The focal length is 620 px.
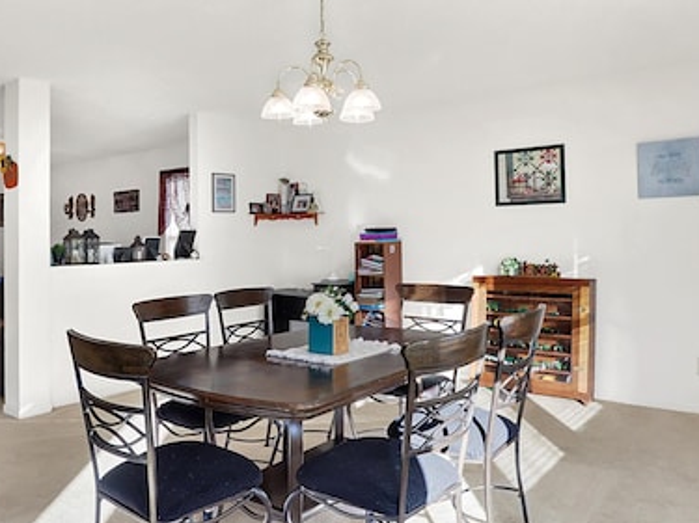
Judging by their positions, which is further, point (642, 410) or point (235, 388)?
point (642, 410)

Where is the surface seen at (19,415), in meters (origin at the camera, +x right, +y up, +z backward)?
(-2.21, -1.03, -4.03)

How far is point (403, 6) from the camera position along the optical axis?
3.00 m

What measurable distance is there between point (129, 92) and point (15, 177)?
41.6 inches

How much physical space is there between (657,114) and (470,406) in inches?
122

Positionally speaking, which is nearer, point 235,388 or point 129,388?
point 235,388

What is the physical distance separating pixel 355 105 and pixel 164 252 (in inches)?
165

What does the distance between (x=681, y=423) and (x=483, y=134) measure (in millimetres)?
2424

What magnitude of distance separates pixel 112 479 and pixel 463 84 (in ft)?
11.9

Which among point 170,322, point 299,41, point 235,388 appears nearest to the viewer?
point 235,388

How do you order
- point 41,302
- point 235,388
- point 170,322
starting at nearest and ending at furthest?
point 235,388, point 41,302, point 170,322

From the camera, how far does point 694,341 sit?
4.25 m

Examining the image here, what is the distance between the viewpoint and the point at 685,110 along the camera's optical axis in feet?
13.8

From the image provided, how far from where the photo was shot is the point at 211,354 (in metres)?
2.66

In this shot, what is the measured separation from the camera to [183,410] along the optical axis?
8.83 ft

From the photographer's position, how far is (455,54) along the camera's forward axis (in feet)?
12.6

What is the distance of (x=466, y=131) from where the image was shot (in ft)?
16.6

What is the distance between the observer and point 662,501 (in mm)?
2907

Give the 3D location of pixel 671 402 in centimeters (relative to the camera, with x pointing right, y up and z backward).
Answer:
(213, -94, -434)

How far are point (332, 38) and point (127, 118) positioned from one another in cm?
281

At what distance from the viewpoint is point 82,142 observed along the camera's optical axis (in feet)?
22.1

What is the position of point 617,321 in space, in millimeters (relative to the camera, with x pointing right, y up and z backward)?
(1855, -412, -4501)
